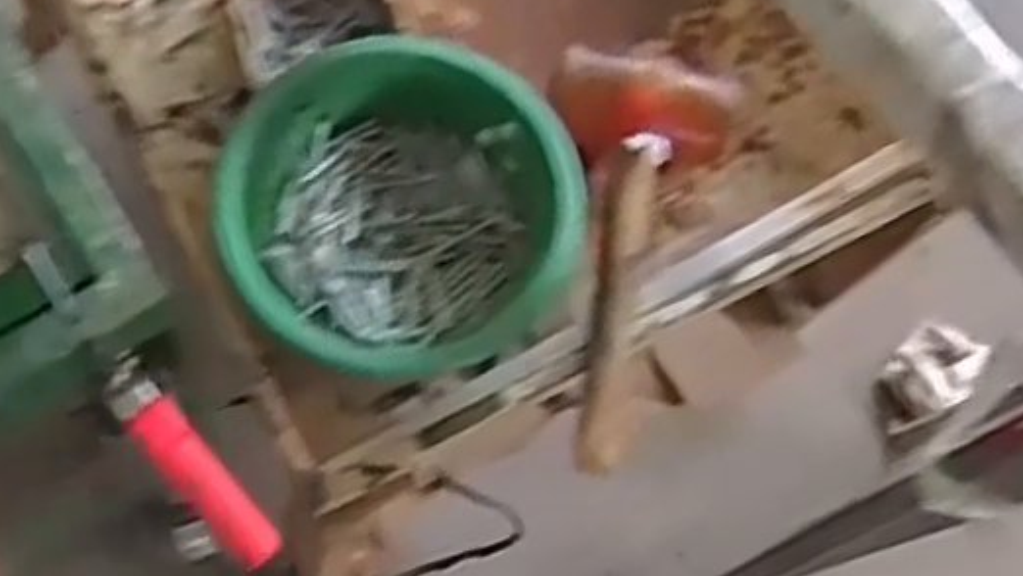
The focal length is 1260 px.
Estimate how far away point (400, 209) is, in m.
0.772
